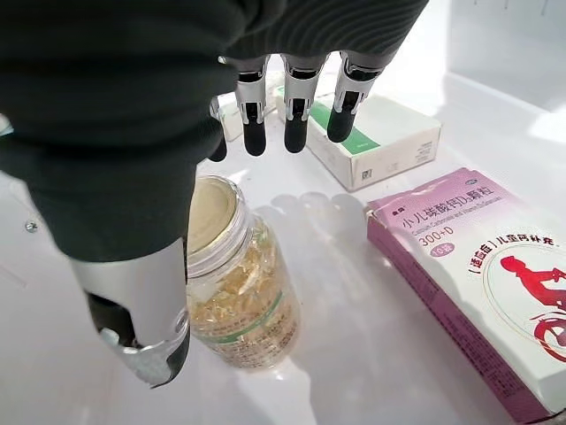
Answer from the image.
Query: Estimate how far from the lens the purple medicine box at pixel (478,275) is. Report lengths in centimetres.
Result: 13.1 cm
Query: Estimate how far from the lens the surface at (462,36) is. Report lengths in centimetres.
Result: 31.5 cm
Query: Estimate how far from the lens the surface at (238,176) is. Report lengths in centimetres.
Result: 25.0 cm
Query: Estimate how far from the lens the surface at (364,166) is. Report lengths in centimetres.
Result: 20.9 cm
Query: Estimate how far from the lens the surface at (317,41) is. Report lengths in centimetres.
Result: 8.3 cm
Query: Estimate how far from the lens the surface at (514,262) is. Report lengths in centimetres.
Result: 13.2 cm
